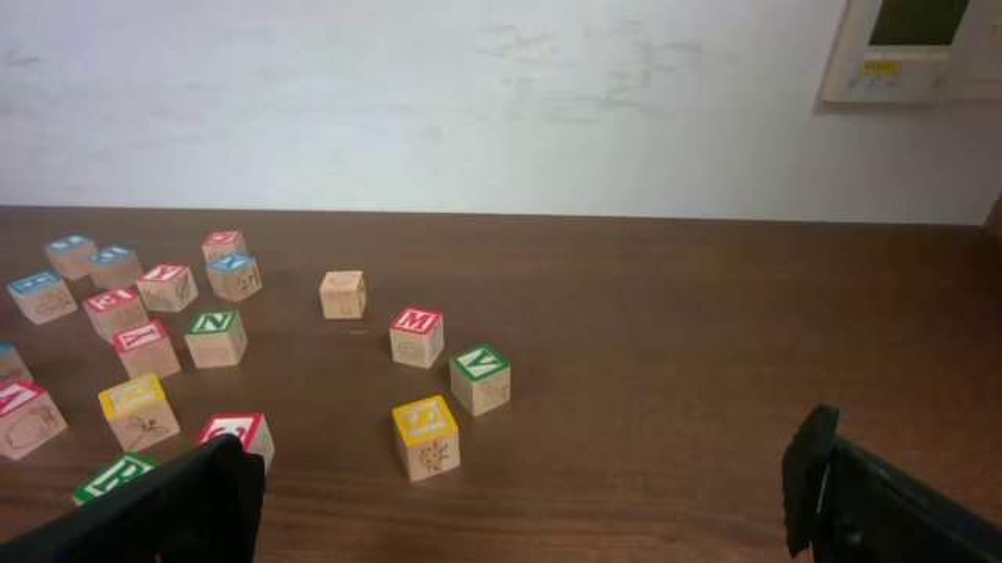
Suppose the yellow block at (426, 421) and the red-lettered cube at (144, 349) switched positions. On which side of the red-lettered cube at (144, 349) would the yellow block at (426, 421) then be, right or left?
Left.
Would tapping the red-lettered cube at (144, 349) from the right move it closer to the middle of the image?
No.
